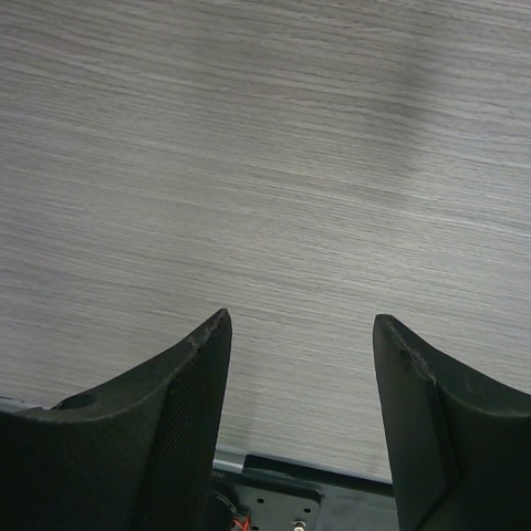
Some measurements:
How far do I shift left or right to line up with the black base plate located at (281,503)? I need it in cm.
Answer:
left by 2.5 cm
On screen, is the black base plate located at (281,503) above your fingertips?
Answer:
no
